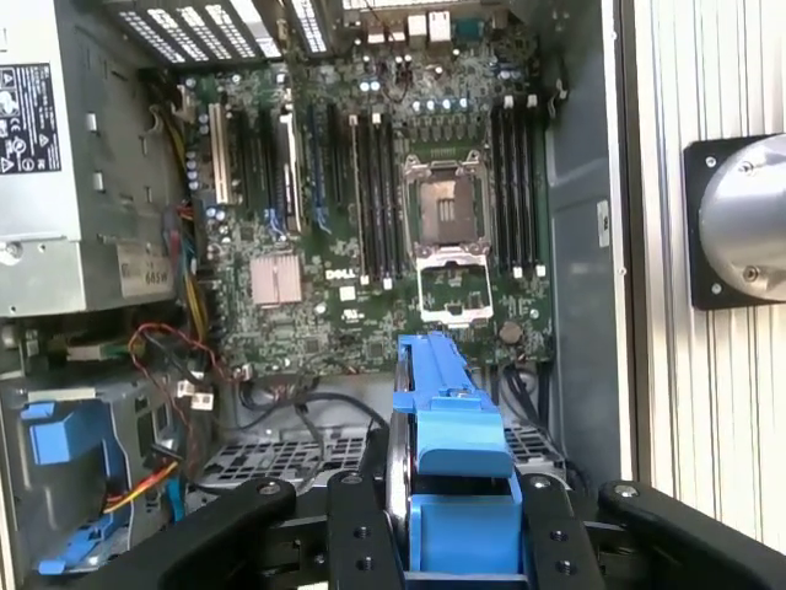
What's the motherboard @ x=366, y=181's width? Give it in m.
0.315 m
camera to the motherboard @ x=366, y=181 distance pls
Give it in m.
0.440 m
